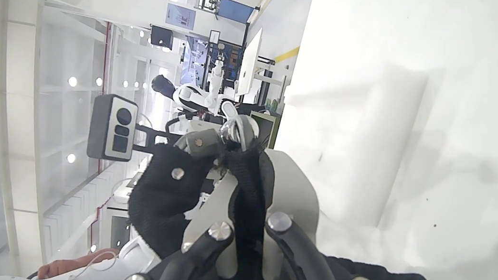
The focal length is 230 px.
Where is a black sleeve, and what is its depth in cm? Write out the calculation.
Pixel: (160, 199)
Edges: (146, 242), (182, 150)
Apparent size = √((182 − 146)² + (242 − 150)²) = 99 px
Actual size ≈ 4.9 cm
Distance = focal length × actual size / apparent size = 230 × 4.9 / 99 = 11.4 cm
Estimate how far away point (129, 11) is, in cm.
403.3
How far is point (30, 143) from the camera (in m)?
3.693
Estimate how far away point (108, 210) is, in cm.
580.8
